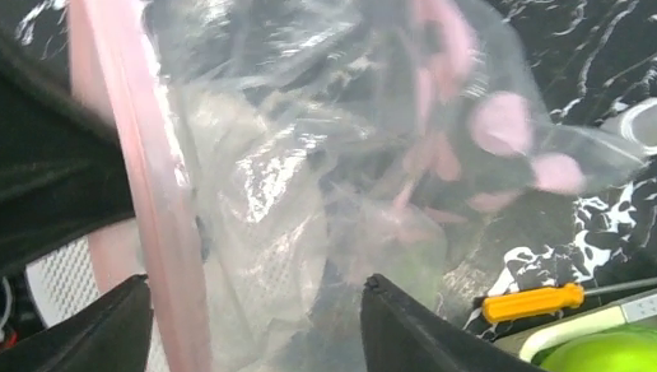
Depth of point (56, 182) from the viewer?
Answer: That's 0.143 metres.
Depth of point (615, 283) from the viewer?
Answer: That's 0.416 metres.
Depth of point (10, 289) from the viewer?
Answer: That's 0.382 metres.
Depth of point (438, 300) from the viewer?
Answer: That's 0.410 metres.
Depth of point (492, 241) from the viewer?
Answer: That's 0.417 metres.
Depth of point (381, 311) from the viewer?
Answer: That's 0.120 metres.
